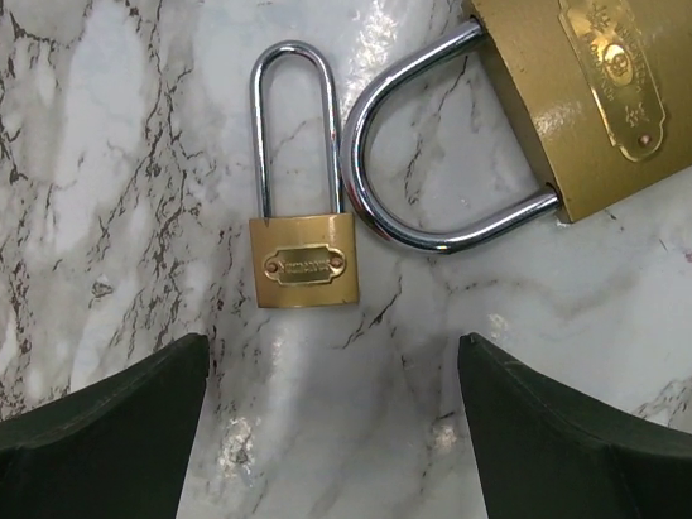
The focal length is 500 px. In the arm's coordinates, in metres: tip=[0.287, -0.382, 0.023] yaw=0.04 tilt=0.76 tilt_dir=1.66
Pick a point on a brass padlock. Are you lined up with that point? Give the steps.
Brass padlock: at (303, 255)
Going straight down, the gripper lands at: (333, 341)
Offset right in the picture: about -0.007 m
Offset up in the picture: about 0.027 m
Picture right, in the arm's axes = (cos(yaw), sin(yaw)) = (cos(0.04), sin(0.04)) = (0.999, 0.040)
Picture up, in the arm's axes = (-sin(yaw), cos(yaw)) = (-0.040, 0.999)
Move = offset right * picture right + offset up * picture up = -0.007 * (0.999, 0.040) + 0.027 * (-0.040, 0.999) = (-0.008, 0.027) m
Goal = tip + move = (0.287, -0.382) + (-0.008, 0.027) = (0.279, -0.355) m
Distance to move = sqrt((-0.008)^2 + 0.027^2) = 0.028 m
Lined up (within 0.02 m)? 0.028 >= 0.02, so no
